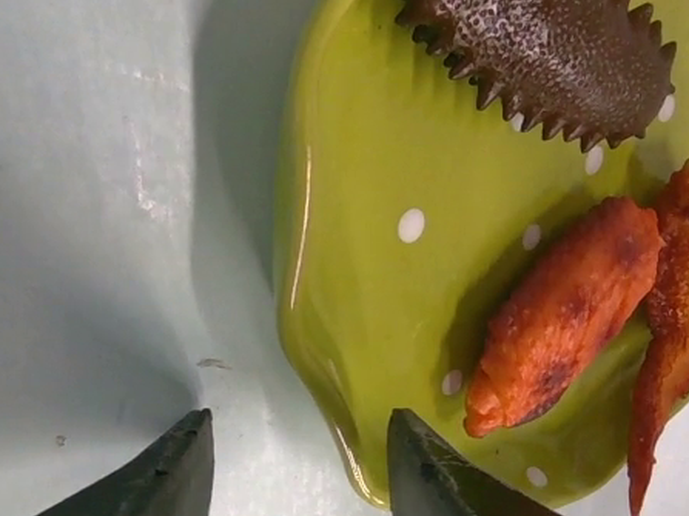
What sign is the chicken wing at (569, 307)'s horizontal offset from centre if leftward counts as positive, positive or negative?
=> Negative
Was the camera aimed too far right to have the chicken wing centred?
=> No
